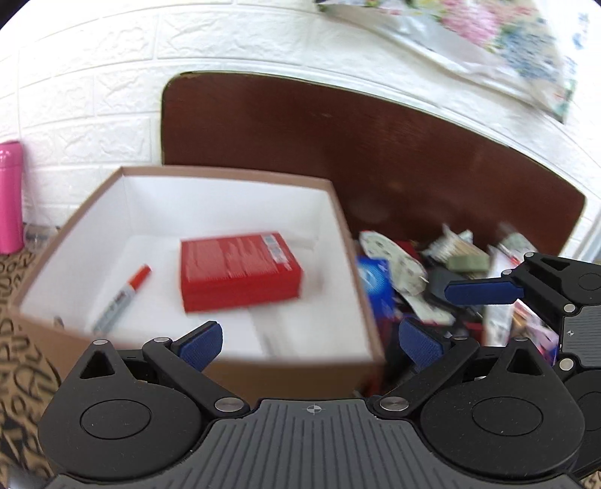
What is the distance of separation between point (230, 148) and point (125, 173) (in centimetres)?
16.0

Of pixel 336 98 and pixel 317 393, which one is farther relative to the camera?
pixel 336 98

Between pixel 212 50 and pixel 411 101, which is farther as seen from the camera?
pixel 411 101

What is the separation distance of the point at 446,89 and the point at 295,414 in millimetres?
424

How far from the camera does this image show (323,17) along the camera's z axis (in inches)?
9.85

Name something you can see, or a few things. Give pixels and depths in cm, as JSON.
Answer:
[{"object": "red-capped marker", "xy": [122, 301], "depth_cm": 28.8}, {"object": "container", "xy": [336, 211], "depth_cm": 31.8}, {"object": "flat red box", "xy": [240, 271], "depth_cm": 30.3}]

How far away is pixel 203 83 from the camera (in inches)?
10.96

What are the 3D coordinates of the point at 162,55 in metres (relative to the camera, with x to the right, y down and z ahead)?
(-0.189, -0.254, 0.253)

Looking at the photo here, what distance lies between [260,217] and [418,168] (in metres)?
0.238

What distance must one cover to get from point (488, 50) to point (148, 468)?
46.3 centimetres

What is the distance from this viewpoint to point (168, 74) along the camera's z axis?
0.891 ft

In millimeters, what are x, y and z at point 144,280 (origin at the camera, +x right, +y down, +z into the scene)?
(-220, 33, 324)

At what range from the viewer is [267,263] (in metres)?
0.320

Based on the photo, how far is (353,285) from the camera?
0.232 meters

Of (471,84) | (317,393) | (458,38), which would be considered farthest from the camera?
(471,84)

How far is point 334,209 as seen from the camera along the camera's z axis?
32.6 cm

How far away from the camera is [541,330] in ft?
0.916

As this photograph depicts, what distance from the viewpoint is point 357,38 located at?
10.65 inches
